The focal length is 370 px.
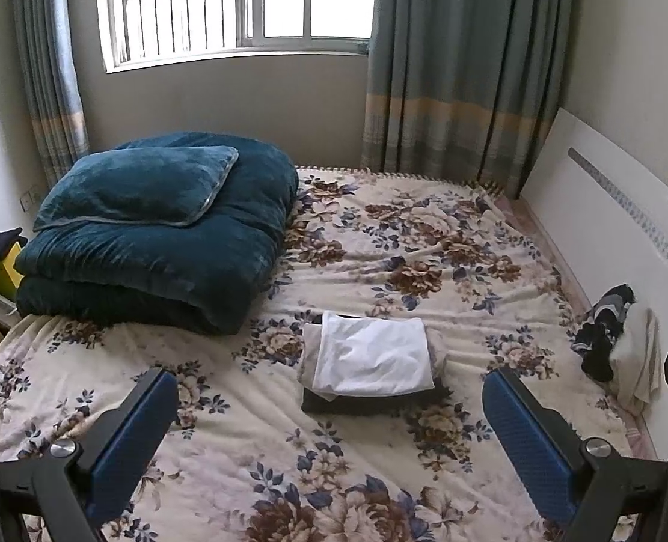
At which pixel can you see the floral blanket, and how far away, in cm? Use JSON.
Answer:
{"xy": [327, 485], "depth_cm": 62.0}

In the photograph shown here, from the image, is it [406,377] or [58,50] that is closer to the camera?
[406,377]

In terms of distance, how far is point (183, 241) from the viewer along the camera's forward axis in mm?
826

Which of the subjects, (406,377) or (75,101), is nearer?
(406,377)

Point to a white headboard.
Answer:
(658, 238)

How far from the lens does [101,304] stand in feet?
2.73

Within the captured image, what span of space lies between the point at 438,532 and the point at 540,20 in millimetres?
1827

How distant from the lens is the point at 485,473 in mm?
633

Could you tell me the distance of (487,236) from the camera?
1.22 metres

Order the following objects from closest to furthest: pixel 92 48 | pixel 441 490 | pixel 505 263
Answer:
1. pixel 441 490
2. pixel 505 263
3. pixel 92 48

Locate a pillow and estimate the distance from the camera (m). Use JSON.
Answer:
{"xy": [136, 186], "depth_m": 0.935}

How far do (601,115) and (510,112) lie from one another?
0.45m

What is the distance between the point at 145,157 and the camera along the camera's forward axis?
3.390 ft

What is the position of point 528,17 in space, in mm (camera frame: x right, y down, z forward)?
(856, -1092, 1143)

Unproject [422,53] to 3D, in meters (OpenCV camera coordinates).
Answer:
(0.381, -0.919, 1.323)

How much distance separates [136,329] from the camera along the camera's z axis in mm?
854

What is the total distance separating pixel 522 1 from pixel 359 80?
2.824 ft

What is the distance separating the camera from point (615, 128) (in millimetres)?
969

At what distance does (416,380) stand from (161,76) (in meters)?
1.83

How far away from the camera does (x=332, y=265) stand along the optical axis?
1.08 m
